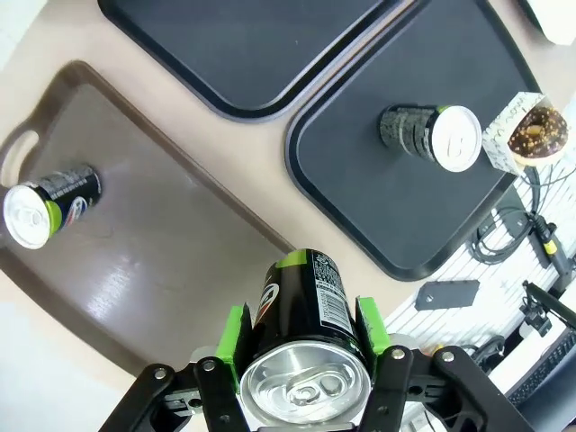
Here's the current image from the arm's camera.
Looking at this photo, what's the depth of the spot at (x=270, y=242)?
1. 5 centimeters 2. 10 centimeters 3. 36 centimeters 4. 19 centimeters
3. 36 centimeters
Can you tell how far the spot at (x=445, y=124) is from the camera?
1. 23 centimeters 2. 5 centimeters 3. 11 centimeters
1. 23 centimeters
Determine whether the spot at (x=102, y=381) is located at a distance greater than 90 centimeters from the camera.
1. Yes 2. No
2. No
Now determine: the spot at (x=197, y=386) or the spot at (x=274, y=215), which is farther from the camera?
1. the spot at (x=197, y=386) 2. the spot at (x=274, y=215)
2. the spot at (x=274, y=215)
How far is the spot at (x=300, y=165) from me, looking through this camera?
1. 34 centimeters 2. 54 centimeters
1. 34 centimeters
how far the spot at (x=300, y=165) from the spot at (x=274, y=215)
1. 6 centimeters 2. 39 centimeters 3. 21 centimeters 4. 11 centimeters
1. 6 centimeters
